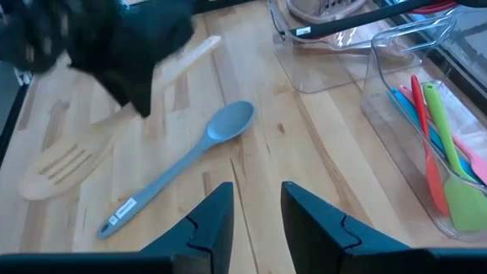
Query: How close are the fingertips to the spatula near <470, 210>, distance-wise in centimetres? Format: JSON
Result: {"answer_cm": 31.9}
Query: Still short of the spoon near <231, 120> after the jaws advance 70cm straight ahead? Format: JSON
Result: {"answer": false}
Query: Is the spoon near <231, 120> further left than the gripper is? Format: JSON
Result: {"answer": true}
